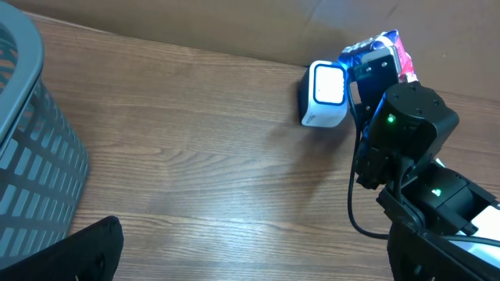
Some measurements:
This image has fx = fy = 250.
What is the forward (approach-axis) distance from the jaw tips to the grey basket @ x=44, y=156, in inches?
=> 7.0 inches.
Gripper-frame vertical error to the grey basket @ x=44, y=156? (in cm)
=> Down: 6.9 centimeters.
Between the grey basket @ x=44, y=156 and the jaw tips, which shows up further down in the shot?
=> The jaw tips.
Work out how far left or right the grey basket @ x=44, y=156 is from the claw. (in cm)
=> Left: 23.6 centimeters.
